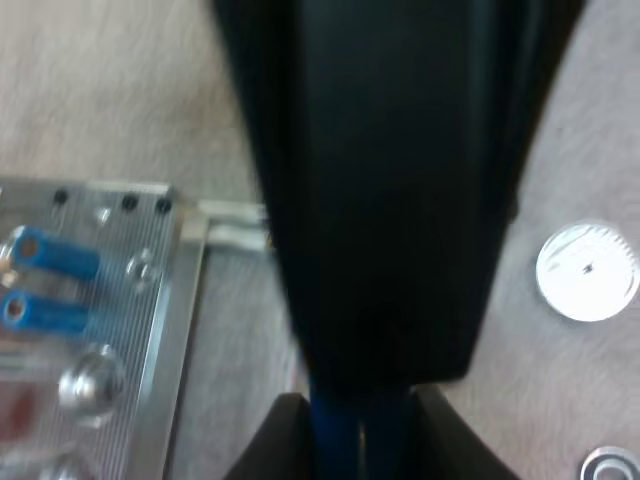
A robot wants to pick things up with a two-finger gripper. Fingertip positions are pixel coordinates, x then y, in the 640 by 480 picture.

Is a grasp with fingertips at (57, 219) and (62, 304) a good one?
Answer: No

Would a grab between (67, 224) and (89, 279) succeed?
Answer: Yes

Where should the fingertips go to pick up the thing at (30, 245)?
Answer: [[48, 220], [103, 279]]

